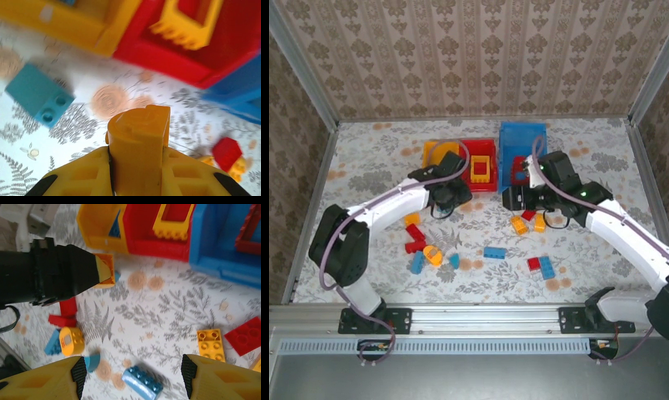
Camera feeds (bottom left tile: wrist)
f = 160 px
Question: The blue brick @ (143,383): lateral and vertical shift needed to align the TCP, in centimetres? Just the number. Use signs: + is right and up.
Answer: +1.8, -15.0

Question: To center the gripper on the red brick @ (244,337), go left or right?
Answer: right

Question: Estimate the distance between the camera and the small orange brick @ (210,345). Answer in centimetres. Just the number.
Answer: 22.4

Question: Measure the sideways offset of the small orange brick @ (210,345) from the jaws. Answer in centimetres. Just the number. Count right as positive.
Answer: +11.2

Question: The red brick @ (244,337): still ahead of the fingertips after they advance 4 cm in the direction they face? Yes or no?
Answer: Yes

Question: Forward gap along the gripper's axis between gripper tips and the blue brick @ (143,383), in centimetres? Just the number.
Answer: 10.1

